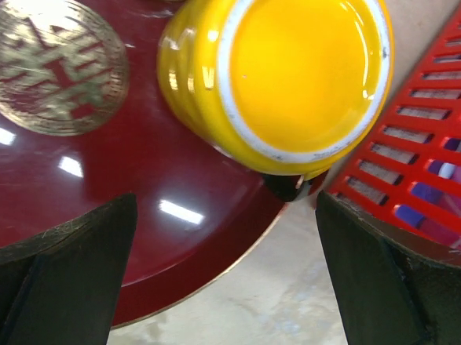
Is the yellow mug at column 285, row 55 at a distance of less than 1.2 inches from the tips of the gripper fingers?
[A] No
[B] Yes
Answer: A
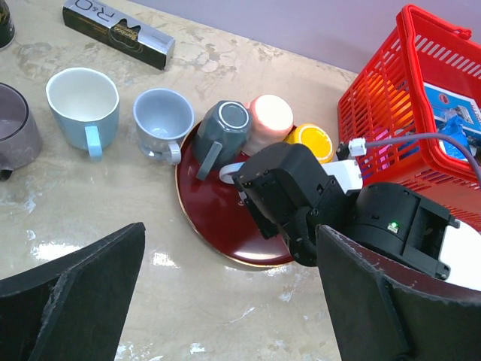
Is the plate at column 219, row 219 at a distance of less than 30 inches from the tips of the gripper fingers?
[A] Yes
[B] No
Answer: A
